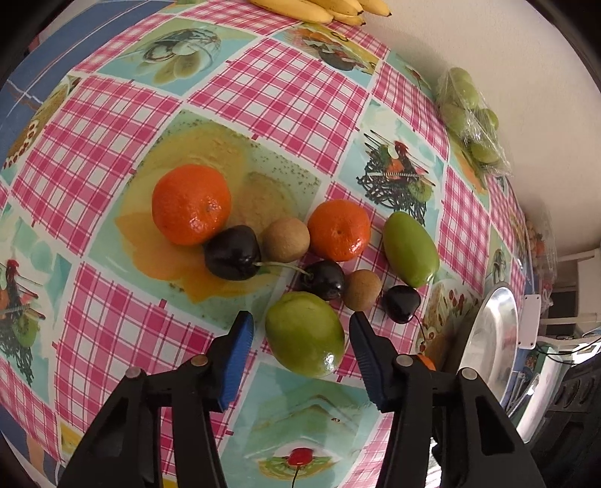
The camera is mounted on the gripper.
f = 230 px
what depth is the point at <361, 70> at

0.191 m.

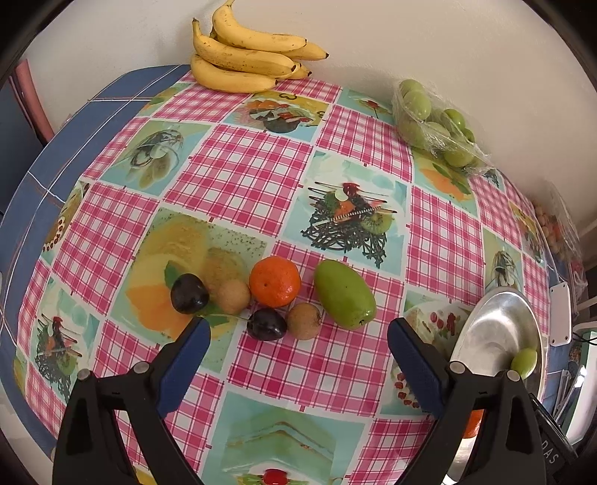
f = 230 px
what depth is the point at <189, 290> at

0.150 m.

